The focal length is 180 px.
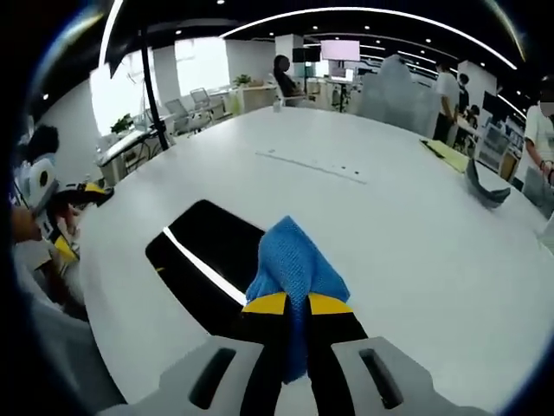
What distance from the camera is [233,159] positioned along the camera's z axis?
46.6cm

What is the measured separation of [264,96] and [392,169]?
428.1 cm

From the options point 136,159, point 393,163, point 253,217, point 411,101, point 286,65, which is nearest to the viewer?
point 253,217

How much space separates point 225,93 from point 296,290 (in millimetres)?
4759

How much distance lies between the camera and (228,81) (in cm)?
415.3

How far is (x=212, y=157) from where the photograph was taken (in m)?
0.495

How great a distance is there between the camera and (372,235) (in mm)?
259

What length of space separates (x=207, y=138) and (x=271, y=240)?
0.681m

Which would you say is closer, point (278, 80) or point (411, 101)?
point (411, 101)

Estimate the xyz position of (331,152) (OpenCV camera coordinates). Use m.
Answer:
(0.122, -0.157, 0.468)

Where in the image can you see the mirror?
(203, 251)

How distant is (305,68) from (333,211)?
4.090 m

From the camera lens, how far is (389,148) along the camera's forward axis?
0.496m

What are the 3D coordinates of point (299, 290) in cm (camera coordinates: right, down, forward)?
(0.7, 4.9, 10.4)

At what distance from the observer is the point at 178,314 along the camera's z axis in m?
0.177

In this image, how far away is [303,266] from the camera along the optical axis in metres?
0.116

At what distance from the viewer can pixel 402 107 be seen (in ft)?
2.330

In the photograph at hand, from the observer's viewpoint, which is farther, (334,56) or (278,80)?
(334,56)
